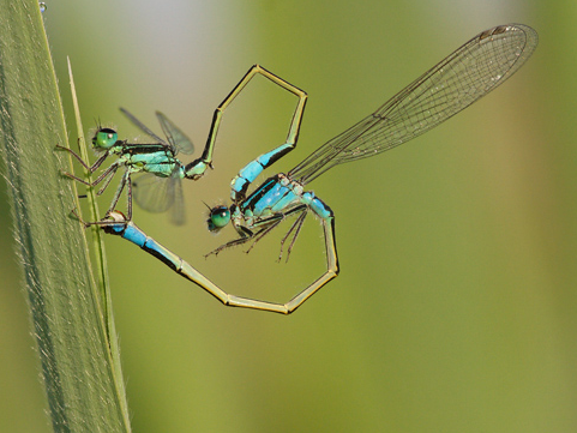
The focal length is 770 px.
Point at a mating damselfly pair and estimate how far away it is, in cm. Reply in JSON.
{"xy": [287, 186], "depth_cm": 5.5}
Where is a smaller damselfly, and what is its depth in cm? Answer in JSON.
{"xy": [157, 160], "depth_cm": 5.1}
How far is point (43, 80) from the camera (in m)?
0.031
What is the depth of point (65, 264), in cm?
3.0
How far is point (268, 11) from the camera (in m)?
0.049
